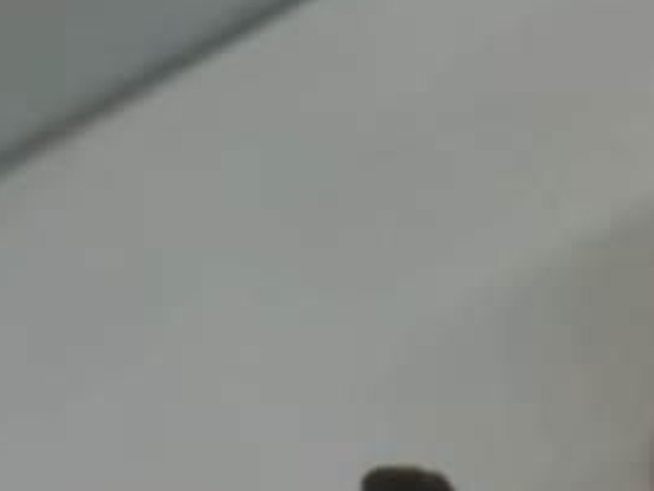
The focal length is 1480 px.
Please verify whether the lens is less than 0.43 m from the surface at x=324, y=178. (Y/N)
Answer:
N.
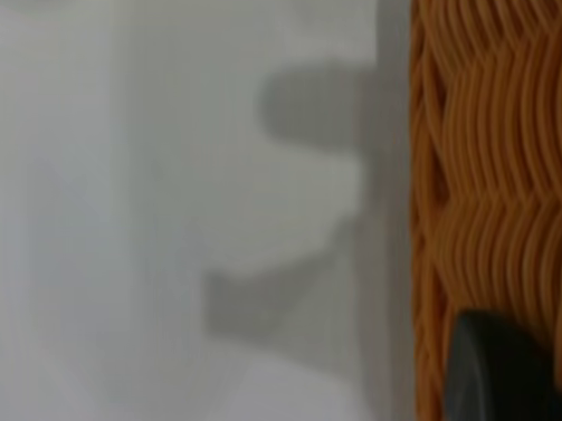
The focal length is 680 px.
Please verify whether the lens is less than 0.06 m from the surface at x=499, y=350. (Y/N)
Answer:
N.
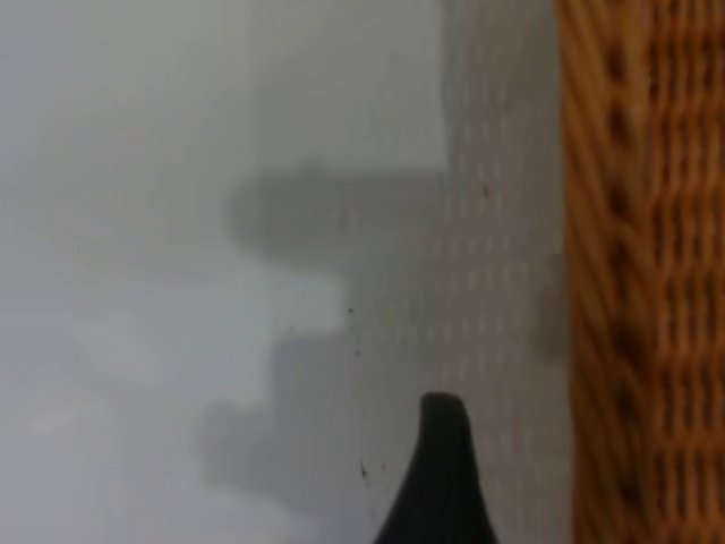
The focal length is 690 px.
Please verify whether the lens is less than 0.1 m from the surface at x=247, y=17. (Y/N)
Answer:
N.
